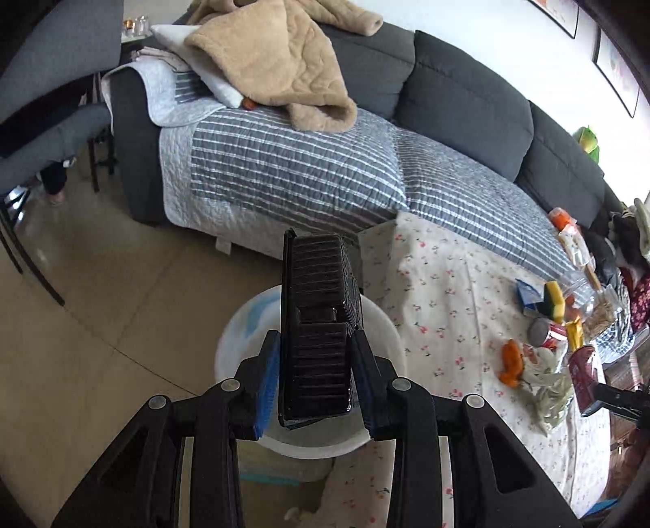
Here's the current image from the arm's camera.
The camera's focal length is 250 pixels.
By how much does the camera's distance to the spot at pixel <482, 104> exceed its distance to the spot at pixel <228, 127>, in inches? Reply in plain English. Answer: The spot at pixel <482, 104> sits deeper in the scene than the spot at pixel <228, 127>, by 7.4 inches.
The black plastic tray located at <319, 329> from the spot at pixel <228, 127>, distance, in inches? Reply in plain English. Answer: The actual distance between the black plastic tray located at <319, 329> and the spot at pixel <228, 127> is close to 18.1 inches.
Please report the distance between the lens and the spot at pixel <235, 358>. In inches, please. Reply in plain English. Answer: In camera coordinates, the spot at pixel <235, 358> has a depth of 9.7 inches.
